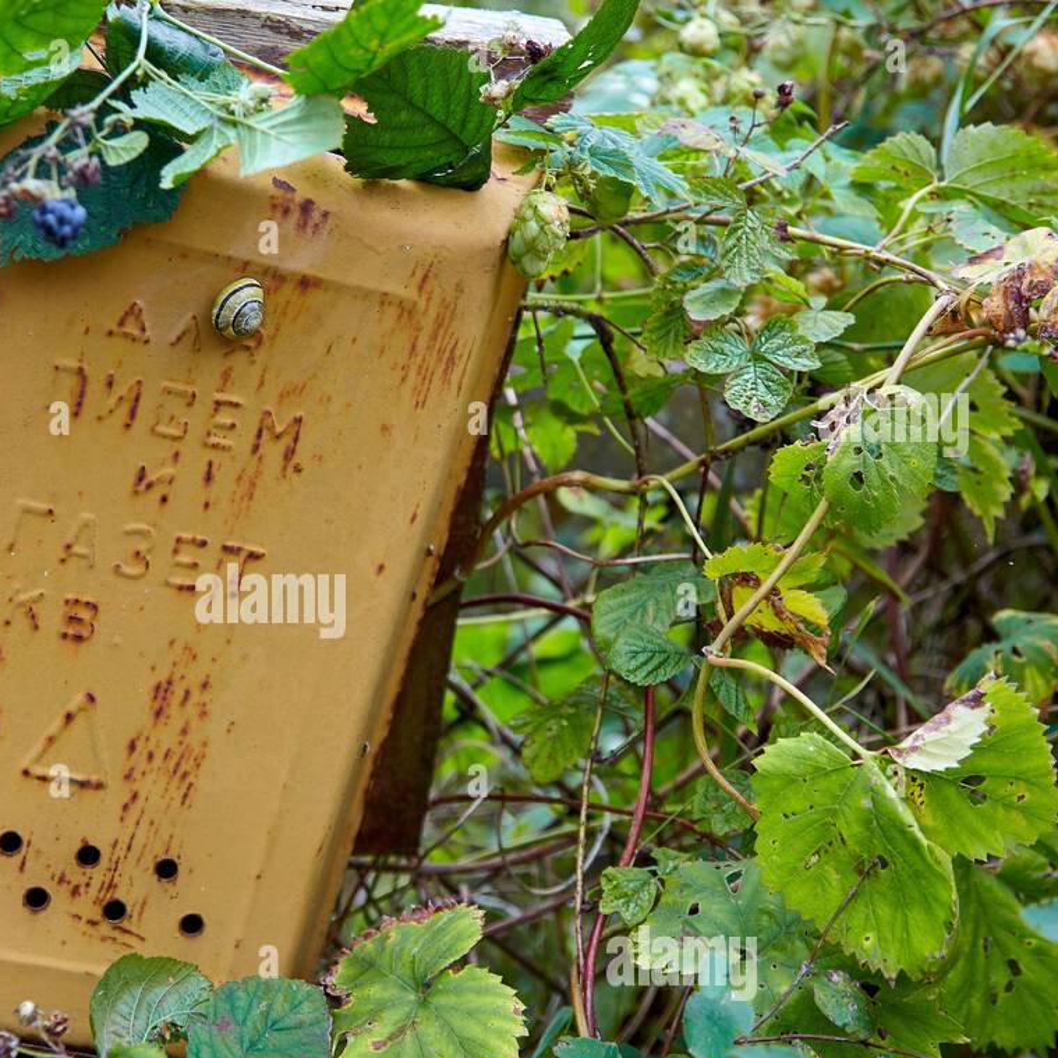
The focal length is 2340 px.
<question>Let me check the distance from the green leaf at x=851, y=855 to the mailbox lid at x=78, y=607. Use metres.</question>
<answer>Approximately 0.304 metres.</answer>
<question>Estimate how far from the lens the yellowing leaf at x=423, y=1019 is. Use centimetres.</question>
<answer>The yellowing leaf at x=423, y=1019 sits about 89.7 centimetres away.</answer>
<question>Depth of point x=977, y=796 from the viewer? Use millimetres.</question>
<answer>Roughly 890 millimetres.</answer>
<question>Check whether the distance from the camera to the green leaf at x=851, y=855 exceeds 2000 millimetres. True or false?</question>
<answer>False</answer>
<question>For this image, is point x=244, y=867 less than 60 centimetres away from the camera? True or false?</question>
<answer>False</answer>
